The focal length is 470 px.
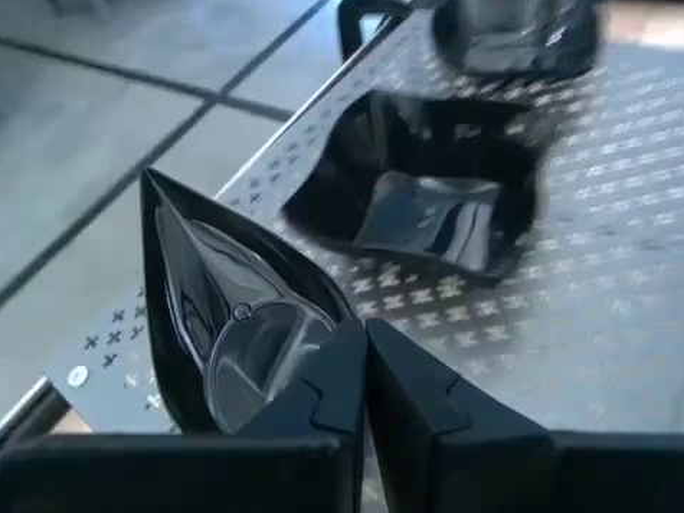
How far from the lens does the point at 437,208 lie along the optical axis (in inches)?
8.18

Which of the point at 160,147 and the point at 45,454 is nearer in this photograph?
the point at 45,454

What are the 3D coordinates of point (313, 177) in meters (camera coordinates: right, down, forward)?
(-0.012, -0.032, 0.187)

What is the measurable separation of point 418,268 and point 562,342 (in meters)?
0.060

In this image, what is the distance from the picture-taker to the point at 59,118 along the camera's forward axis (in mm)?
2235

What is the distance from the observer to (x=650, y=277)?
17.6 centimetres

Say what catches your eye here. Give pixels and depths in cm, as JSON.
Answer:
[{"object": "glossy black leaf-shaped mini plate", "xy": [219, 322], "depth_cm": 13.9}]

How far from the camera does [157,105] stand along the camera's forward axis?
2.143 metres

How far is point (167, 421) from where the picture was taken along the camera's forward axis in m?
0.172

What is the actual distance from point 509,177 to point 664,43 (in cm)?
40.2

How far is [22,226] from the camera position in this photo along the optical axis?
1.767 m

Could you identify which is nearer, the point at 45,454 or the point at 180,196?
the point at 45,454

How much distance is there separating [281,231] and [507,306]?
0.105 metres

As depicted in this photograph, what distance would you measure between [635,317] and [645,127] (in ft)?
0.342

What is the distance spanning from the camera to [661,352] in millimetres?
159

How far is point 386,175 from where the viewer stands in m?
0.219

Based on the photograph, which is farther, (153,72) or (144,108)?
(153,72)

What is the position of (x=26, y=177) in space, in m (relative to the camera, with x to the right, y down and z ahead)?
(-1.384, -0.346, 1.977)
